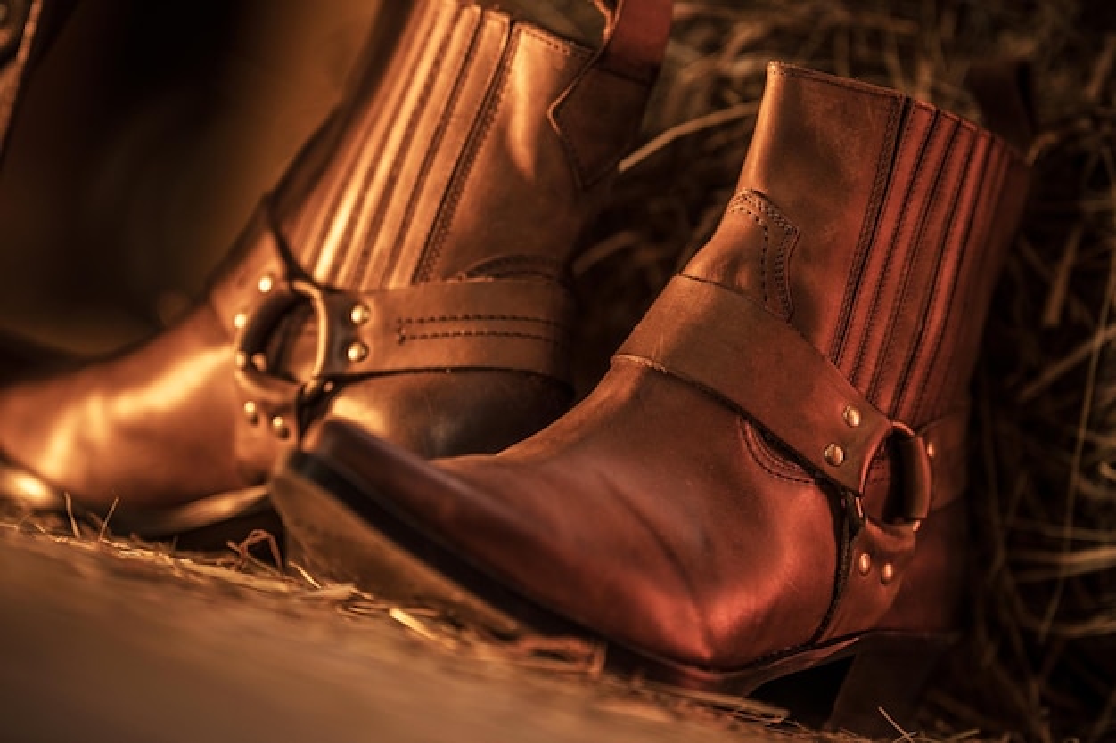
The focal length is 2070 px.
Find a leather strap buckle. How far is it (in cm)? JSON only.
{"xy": [913, 473], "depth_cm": 77.8}
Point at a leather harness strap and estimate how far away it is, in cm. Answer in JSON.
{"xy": [799, 382], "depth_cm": 73.9}
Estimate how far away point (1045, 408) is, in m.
0.967
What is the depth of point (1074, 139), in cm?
96.0
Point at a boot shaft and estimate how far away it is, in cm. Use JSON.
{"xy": [872, 236], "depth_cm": 76.1}
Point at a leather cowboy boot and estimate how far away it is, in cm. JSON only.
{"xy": [733, 428], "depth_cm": 73.2}
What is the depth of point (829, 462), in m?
0.741
